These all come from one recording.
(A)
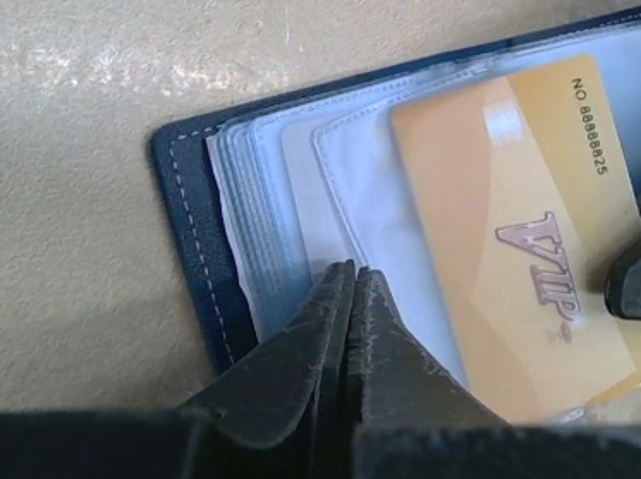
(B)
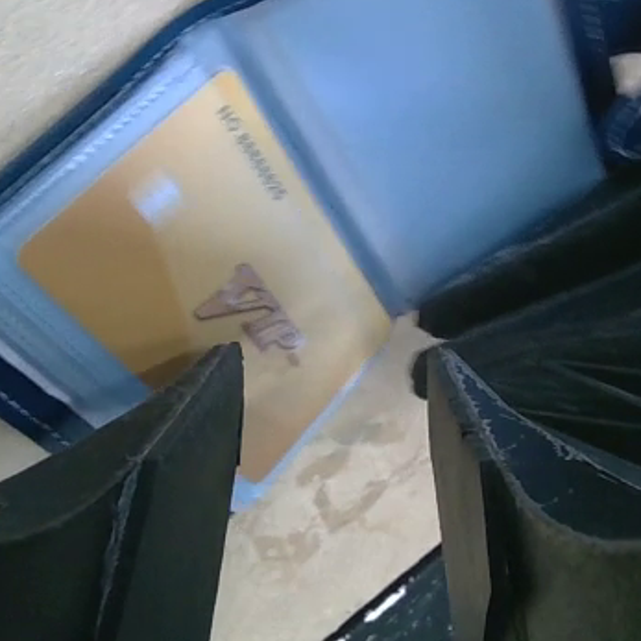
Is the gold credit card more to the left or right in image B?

left

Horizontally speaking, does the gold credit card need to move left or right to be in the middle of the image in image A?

left

